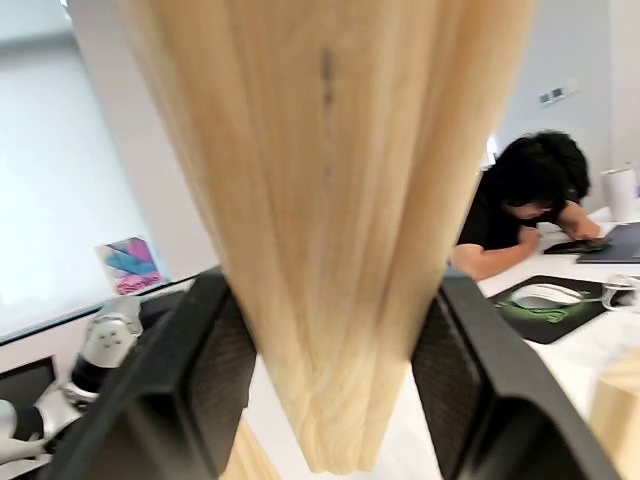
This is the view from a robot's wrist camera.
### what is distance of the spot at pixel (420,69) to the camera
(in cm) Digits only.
4.5

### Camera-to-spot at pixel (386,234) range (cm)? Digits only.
5.9

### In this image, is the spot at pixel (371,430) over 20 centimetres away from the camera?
No.

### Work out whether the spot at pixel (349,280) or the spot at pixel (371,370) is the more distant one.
spot at pixel (371,370)

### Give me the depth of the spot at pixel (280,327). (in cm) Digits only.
7.3

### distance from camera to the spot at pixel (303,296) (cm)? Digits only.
6.7

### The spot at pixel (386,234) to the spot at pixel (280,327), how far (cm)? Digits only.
3.4

